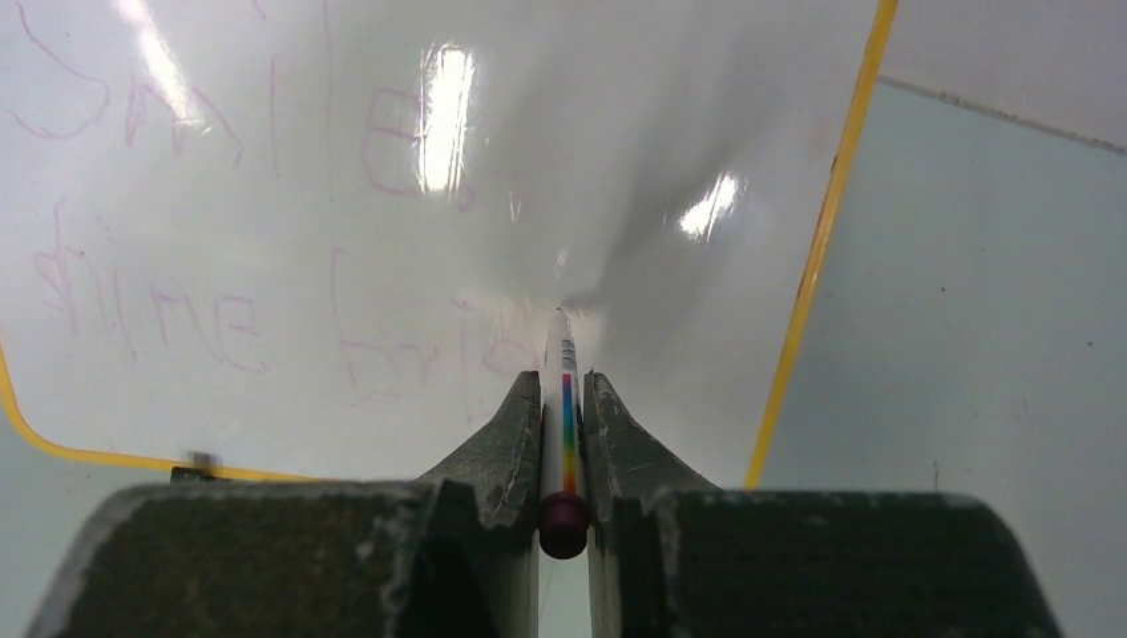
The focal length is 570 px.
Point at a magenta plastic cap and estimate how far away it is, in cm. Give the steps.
Location: (565, 519)
Endpoints: (563, 492), (563, 558)
Apparent size = 558 - 492 = 66 px
True size ≈ 1.0 cm
Depth = focal length * true size / apparent size = 570 * 1.0 / 66 = 8.6 cm
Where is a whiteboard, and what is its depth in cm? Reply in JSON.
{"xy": [322, 185], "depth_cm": 22.3}
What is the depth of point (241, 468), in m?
0.27
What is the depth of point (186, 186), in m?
0.22
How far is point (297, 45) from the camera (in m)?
0.20
